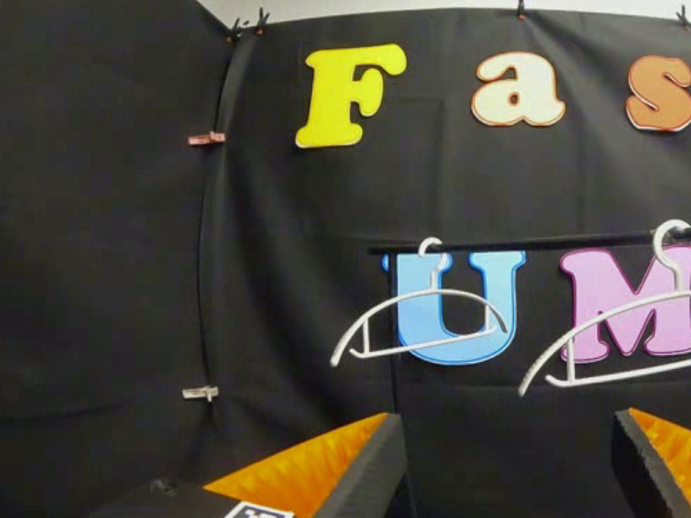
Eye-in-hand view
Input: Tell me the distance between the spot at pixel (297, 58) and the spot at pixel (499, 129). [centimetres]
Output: 62.9 cm
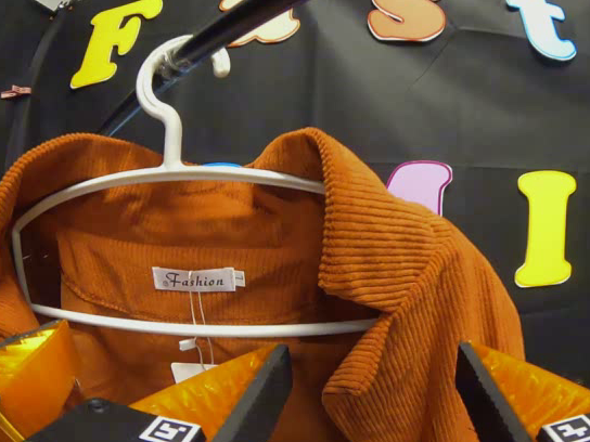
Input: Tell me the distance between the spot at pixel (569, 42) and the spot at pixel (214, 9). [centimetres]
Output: 99.1 cm
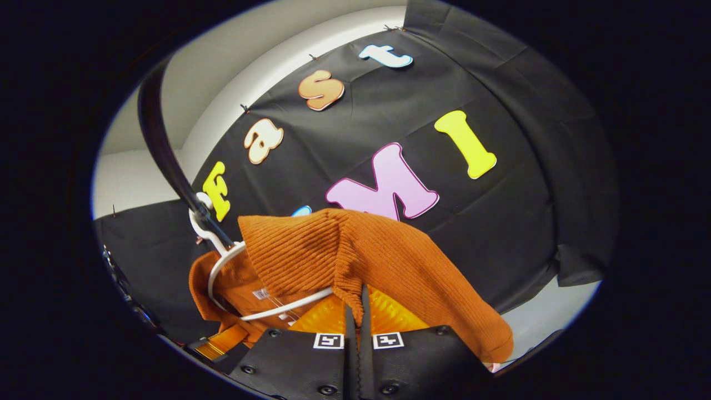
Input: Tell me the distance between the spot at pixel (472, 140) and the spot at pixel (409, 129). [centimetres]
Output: 24.5 cm
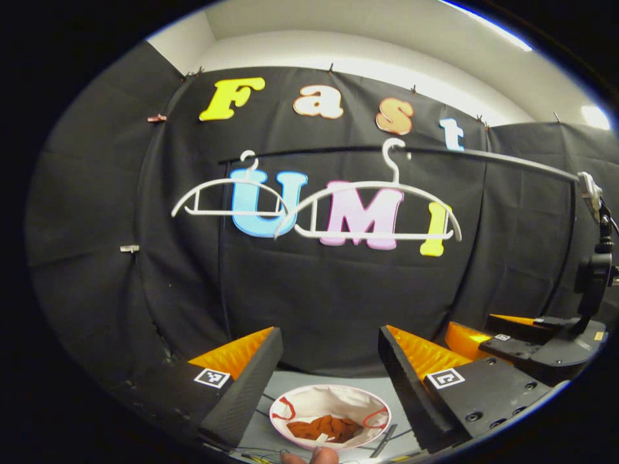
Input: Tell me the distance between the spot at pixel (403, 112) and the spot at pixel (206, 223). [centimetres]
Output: 117.2 cm
